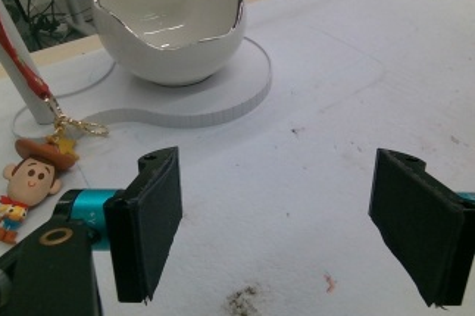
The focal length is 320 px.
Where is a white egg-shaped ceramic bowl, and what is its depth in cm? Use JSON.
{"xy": [169, 28], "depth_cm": 33.1}
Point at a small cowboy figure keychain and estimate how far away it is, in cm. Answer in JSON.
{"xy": [28, 184], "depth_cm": 21.7}
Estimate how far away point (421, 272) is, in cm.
7.8
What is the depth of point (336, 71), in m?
0.363
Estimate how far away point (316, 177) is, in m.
0.252
